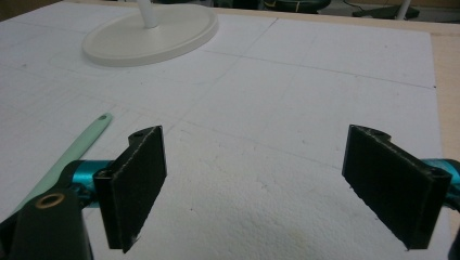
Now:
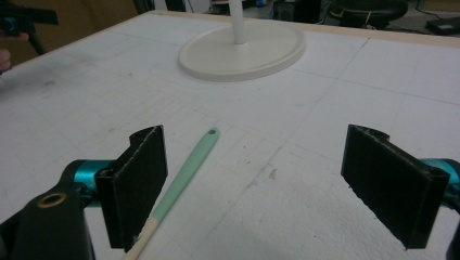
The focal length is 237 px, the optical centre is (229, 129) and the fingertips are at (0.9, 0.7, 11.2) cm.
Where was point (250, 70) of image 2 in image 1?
[154, 53]
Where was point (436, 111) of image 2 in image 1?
[323, 79]
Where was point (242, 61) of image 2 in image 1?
[149, 44]
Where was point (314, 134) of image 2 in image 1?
[209, 110]
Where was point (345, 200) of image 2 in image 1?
[227, 170]
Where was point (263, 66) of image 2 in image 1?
[168, 48]
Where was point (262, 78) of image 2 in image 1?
[169, 61]
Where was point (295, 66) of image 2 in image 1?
[204, 47]
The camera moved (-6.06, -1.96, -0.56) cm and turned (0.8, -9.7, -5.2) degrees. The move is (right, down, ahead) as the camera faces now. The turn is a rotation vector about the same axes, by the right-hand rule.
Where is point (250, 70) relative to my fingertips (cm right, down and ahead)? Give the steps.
In image 1: (154, 53)
Lens distortion: small
Corrected for the turn = (154, 53) rotated by (-0.8, 9.7, 5.2) degrees = (203, 55)
Parallax in x = 203 - 250 = -47 px
Pixels from centre = 203 - 229 = -26 px
Depth = (focal length · move right - pixels from centre · move ahead) / parallax = (237 · (-6.06) - (-26) · (-0.56)) / (-47) = (-1436.22 - 14.56) / (-47) = -1450.78 / (-47) = 30.9 cm
Right of the camera = (x - centre x) · depth / focal length = (250 - 229) · 30.9 / 237 = 2.7 cm
Down from the camera = (y - centre y) · depth / focal length = (70 - 129) · 30.9 / 237 = -7.7 cm
Offset = (right, down, depth) - fingertips = (2.7, -7.7, 30.9) - (0.9, 0.7, 11.2) = (1.8, -8.4, 19.7) cm
Would closing now pinch that exact spot? no
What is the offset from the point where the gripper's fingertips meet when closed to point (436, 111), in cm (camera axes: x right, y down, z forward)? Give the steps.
In image 1: (323, 79)
Lens distortion: small
Corrected for the turn = (323, 79) rotated by (-0.8, 9.7, 5.2) degrees = (377, 90)
Parallax in x = 377 - 436 = -59 px
Pixels from centre = 377 - 229 = 148 px
Depth = (focal length · move right - pixels from centre · move ahead) / parallax = (237 · (-6.06) - 148 · (-0.56)) / (-59) = (-1436.22 - (-82.88)) / (-59) = -1353.34 / (-59) = 22.9 cm
Right of the camera ≈ 20.2 cm
Down from the camera ≈ -1.8 cm
Offset = (right, down, depth) - fingertips = (20.2, -1.8, 22.9) - (0.9, 0.7, 11.2) = (19.3, -2.5, 11.7) cm
Would closing now pinch that exact spot? no
